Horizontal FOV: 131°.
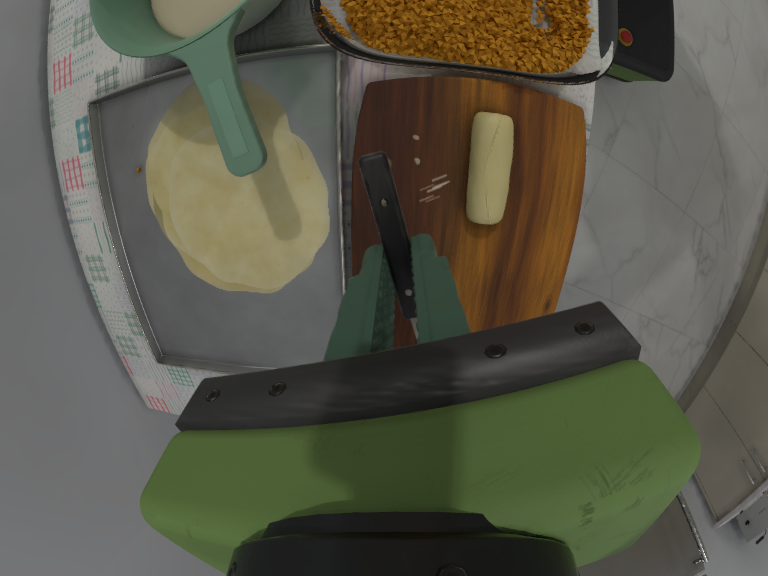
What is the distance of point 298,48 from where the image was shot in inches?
7.86

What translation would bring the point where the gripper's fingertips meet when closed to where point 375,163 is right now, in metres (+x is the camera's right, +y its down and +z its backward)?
(-0.014, -0.042, 0.037)

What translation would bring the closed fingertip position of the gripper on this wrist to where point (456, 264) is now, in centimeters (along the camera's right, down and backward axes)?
(5.2, -0.4, -9.9)

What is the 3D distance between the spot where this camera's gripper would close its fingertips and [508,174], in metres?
0.111

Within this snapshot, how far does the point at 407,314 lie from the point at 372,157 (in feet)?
0.282

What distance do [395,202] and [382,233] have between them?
17 millimetres

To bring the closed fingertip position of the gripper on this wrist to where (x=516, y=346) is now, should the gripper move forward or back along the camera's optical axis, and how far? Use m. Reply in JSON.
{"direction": "back", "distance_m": 0.119}

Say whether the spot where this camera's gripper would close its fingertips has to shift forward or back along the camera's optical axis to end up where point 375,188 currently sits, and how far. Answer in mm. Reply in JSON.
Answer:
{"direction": "back", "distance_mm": 31}

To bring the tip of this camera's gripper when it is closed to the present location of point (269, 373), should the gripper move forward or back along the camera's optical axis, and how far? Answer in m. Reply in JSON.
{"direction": "back", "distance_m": 0.104}

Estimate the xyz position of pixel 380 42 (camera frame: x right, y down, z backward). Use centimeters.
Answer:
(-0.2, -17.5, -19.5)

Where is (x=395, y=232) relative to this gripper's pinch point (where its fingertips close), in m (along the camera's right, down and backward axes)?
(-0.005, -0.011, 0.022)

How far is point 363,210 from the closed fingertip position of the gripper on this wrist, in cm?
9.5

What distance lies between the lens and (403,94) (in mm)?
217

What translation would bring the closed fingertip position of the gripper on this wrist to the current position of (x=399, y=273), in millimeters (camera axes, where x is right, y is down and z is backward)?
(-2, 8, 11)

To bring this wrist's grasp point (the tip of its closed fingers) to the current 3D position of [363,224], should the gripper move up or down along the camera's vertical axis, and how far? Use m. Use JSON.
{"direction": "up", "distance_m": 0.036}

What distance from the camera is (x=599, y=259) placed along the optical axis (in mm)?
1088

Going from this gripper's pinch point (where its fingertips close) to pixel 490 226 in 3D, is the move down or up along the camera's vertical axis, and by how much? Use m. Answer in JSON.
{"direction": "up", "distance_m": 0.035}

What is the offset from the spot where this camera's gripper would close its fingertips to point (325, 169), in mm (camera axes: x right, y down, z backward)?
(-58, -81, -76)

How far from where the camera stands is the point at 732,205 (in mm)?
904
